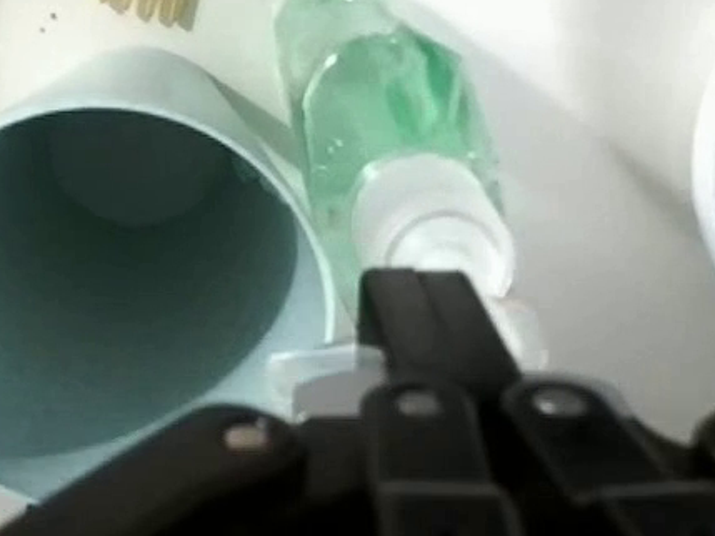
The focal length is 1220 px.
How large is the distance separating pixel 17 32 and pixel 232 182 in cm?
7.6

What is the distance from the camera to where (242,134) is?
0.827ft

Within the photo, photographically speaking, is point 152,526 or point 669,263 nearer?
point 152,526

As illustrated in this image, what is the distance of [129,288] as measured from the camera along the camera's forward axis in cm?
32.8

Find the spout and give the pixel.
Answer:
[320,380]

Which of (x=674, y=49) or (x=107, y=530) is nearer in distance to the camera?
(x=107, y=530)

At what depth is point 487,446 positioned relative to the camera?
129mm

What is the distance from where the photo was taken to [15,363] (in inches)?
10.80

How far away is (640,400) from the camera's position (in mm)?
409

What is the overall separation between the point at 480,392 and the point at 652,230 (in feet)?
0.850

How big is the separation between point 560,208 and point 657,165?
1.20 inches

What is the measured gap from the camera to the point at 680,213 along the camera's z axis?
0.384 meters

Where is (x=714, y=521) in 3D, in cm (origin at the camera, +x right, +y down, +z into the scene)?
(2.8, 2.1, 10.5)

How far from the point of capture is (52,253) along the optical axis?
321 mm

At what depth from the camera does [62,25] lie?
1.112 ft

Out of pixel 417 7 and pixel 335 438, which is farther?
pixel 417 7

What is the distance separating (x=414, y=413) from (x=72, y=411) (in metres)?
0.163

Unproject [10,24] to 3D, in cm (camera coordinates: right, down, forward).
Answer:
(-9.9, -7.0, 33.7)
